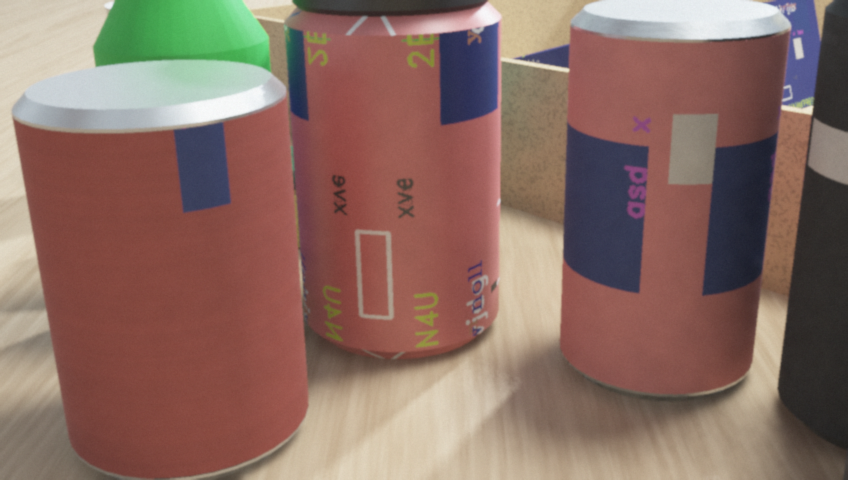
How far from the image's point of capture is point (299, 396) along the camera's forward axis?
29.4 cm

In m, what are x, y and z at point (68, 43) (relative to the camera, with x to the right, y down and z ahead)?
(-0.376, -0.208, 1.021)

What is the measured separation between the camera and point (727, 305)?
0.30m

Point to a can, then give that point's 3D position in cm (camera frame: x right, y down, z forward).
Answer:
(669,191), at (7.3, -1.4, 28.6)

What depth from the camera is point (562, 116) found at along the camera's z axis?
1.496 ft

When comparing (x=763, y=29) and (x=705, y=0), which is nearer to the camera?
(x=763, y=29)

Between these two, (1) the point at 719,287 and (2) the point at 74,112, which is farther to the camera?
(1) the point at 719,287

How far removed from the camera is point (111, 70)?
286 millimetres

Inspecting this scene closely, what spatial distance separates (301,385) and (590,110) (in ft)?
0.40

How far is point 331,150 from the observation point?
0.32 m

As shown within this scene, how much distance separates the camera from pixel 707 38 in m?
0.27

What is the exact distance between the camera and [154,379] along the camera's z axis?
0.854 feet

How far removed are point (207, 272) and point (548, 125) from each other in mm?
249

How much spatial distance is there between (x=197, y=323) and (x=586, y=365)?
133 mm

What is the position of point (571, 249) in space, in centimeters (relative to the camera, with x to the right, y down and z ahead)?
(4.9, 0.3, 31.8)

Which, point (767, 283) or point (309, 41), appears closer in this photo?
point (309, 41)

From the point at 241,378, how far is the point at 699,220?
142 millimetres

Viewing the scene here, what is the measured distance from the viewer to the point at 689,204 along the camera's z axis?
0.29m
